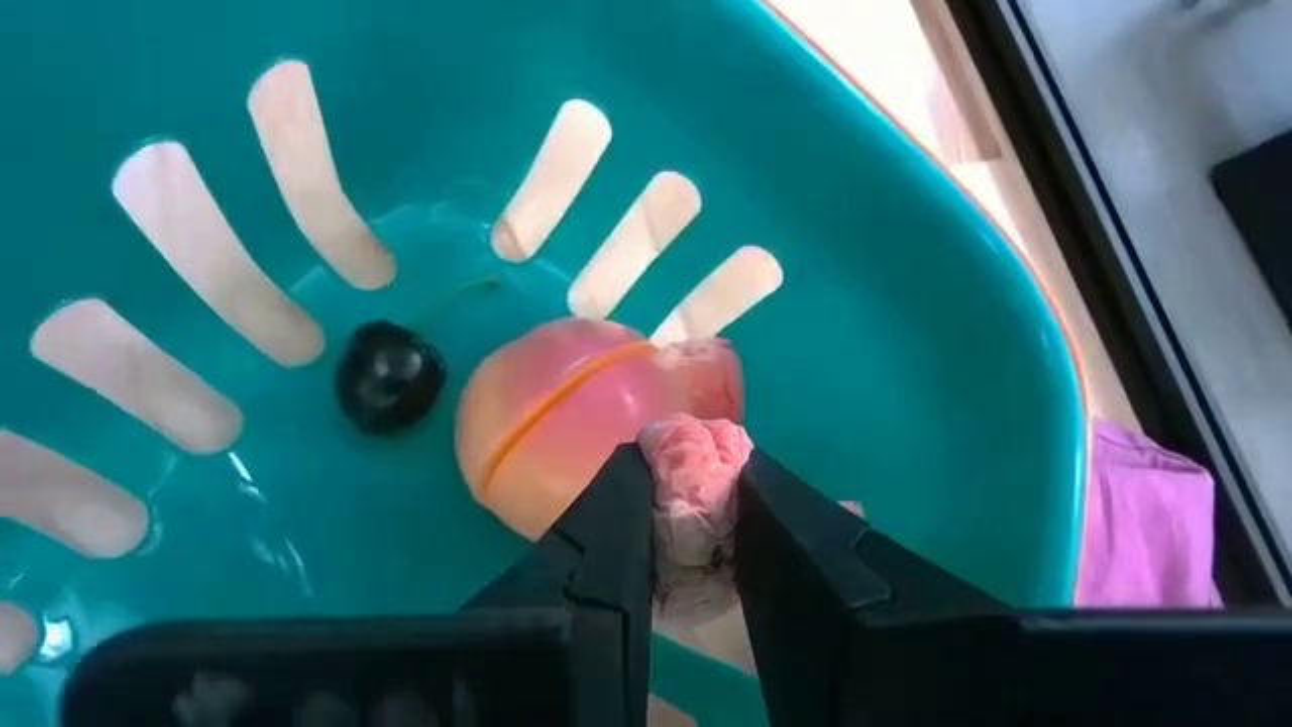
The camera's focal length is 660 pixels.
Planning a pinch grasp on the small black knob seen at (388,374): how wide is it, in mm? Answer: 23
Now determine: the peach-coloured fruit seen at (546,421) or the small black knob seen at (388,374), which is farther from the camera? Answer: small black knob
What distance is there between the small black knob seen at (388,374) and the peach-coloured fruit seen at (546,421), in mm? Answer: 48
